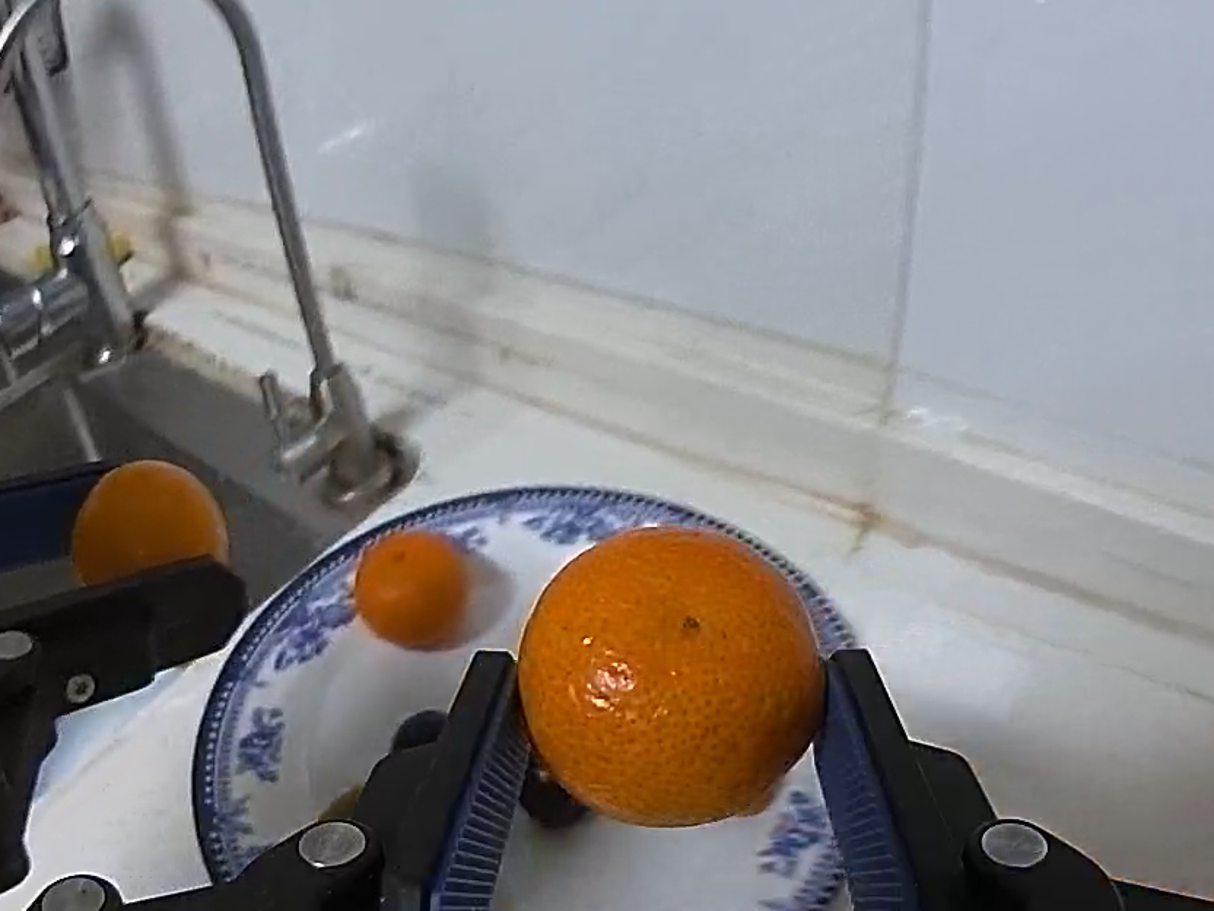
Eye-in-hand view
- the dimpled orange at x=673, y=678 width (real): 3.7 cm
- the dimpled orange at x=673, y=678 observed depth: 9.9 cm
